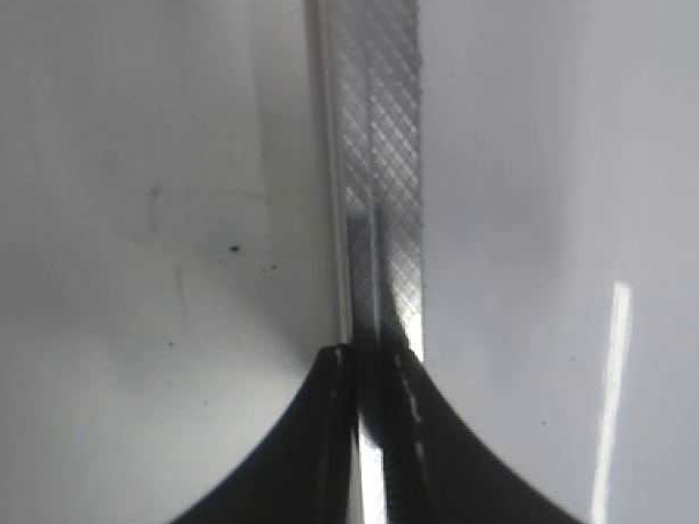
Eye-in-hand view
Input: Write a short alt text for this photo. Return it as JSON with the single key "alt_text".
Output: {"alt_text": "Blurry close-up of dark gripper fingers at a shiny silver strip with a criss-cross pattern"}
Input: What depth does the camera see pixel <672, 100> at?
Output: Around 12.0 cm
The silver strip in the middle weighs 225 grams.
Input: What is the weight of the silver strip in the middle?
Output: 225 grams
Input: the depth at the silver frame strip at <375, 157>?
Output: Around 10.7 cm
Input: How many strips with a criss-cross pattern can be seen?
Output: Just one
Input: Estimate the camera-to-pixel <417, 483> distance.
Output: Around 7.4 cm
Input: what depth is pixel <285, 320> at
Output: Around 12.3 cm
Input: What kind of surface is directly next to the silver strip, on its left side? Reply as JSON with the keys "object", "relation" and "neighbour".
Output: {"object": "silver strip", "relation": "next to", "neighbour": "pale grey surface with dark specks"}
